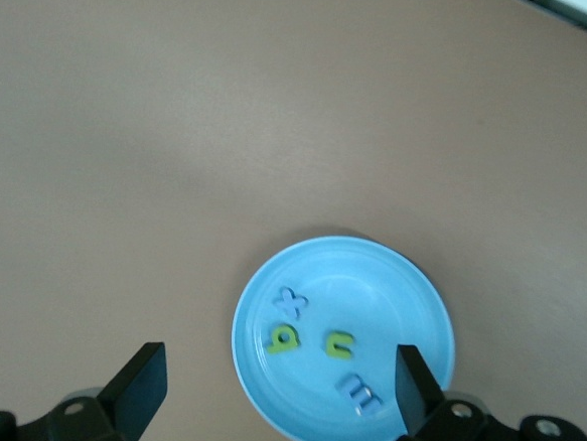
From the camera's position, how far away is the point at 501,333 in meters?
0.35

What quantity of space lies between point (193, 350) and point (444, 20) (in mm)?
401

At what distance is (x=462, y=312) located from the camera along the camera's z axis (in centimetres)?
35.6

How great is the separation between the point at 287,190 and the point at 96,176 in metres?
0.20

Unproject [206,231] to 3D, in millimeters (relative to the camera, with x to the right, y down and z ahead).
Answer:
(-87, 11, 395)

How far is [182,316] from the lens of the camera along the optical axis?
1.323 ft

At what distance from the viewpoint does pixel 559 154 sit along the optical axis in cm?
33.7

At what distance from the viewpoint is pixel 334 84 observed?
14.48 inches

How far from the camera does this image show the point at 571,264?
0.34 meters

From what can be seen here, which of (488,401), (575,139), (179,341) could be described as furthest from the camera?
(179,341)

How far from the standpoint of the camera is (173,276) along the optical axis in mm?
403

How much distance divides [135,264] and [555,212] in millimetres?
408

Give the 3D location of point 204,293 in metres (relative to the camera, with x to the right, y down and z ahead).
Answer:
(-0.090, 0.074, 0.398)

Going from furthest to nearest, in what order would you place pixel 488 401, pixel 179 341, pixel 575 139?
pixel 179 341
pixel 488 401
pixel 575 139

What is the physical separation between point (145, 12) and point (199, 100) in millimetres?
108

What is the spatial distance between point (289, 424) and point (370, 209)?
0.714 feet

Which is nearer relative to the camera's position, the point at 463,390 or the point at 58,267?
the point at 463,390

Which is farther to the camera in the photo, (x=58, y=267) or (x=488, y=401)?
(x=58, y=267)

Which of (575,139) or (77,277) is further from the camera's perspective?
(77,277)

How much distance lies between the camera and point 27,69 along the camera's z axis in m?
0.42

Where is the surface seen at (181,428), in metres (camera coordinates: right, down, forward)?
(-0.116, 0.217, 0.409)

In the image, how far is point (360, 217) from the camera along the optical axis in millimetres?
369

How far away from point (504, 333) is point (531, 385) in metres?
0.05
